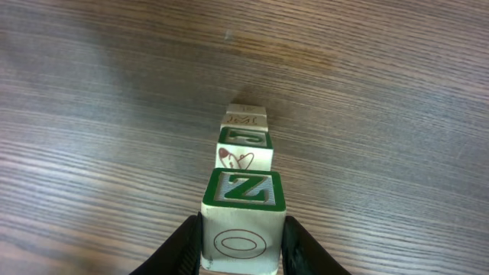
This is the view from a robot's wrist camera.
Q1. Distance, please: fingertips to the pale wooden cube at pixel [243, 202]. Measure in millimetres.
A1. 12 millimetres

